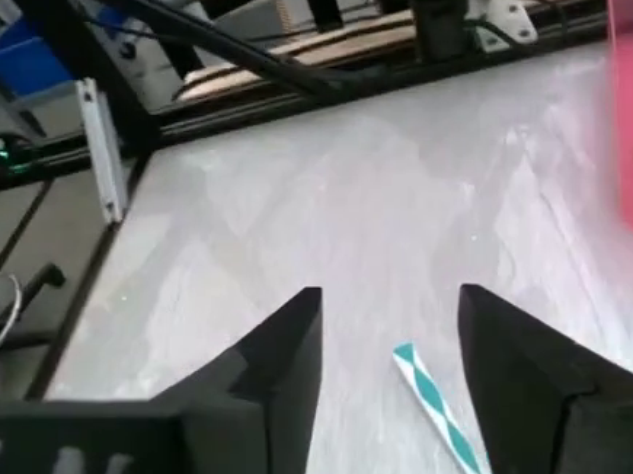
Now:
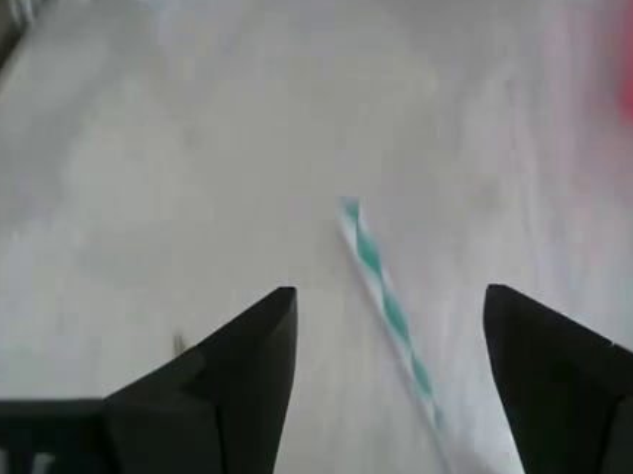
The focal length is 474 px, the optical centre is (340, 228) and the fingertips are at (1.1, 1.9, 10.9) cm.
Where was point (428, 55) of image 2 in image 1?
[446, 187]
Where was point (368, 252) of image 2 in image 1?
[428, 388]
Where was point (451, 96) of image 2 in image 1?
[475, 222]
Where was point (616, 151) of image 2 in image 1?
out of view
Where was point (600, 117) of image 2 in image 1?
[612, 231]
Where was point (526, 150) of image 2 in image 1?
[550, 266]
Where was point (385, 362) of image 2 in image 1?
out of view
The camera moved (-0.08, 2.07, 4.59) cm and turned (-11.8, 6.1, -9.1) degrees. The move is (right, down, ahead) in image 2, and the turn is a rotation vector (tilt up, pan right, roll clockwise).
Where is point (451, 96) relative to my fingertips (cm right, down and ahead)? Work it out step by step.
Same point in image 1: (475, 222)
Lens distortion: small
Corrected for the turn = (475, 222) rotated by (11.8, -6.1, 9.1) degrees = (431, 142)
Disparity in y = 142 - 96 = 46 px
Pixels from centre = 142 - 228 = -86 px
Depth = (focal length * move down - pixels from centre * move ahead) / disparity = (474 * 2.07 - (-86) * 4.59) / 46 = (981.18 - (-394.74)) / 46 = 1375.92 / 46 = 29.9 cm
Right of the camera = (x - centre x) * depth / focal length = (451 - 340) * 29.9 / 474 = 7.0 cm
Down from the camera = (y - centre y) * depth / focal length = (96 - 228) * 29.9 / 474 = -8.3 cm
Offset = (right, down, depth) - fingertips = (7.0, -8.3, 29.9) - (1.1, 1.9, 10.9) = (5.9, -10.2, 19.0) cm
Between the fingers? no
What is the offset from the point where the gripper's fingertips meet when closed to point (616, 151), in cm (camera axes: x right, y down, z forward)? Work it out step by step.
Same point in image 1: out of view, so can't triangulate
Depth ~ 26.7 cm
Right of the camera ~ 15.7 cm
Down from the camera ~ -4.3 cm
Offset = (right, down, depth) - fingertips = (15.7, -4.3, 26.7) - (1.1, 1.9, 10.9) = (14.6, -6.2, 15.8) cm
Between the fingers? no
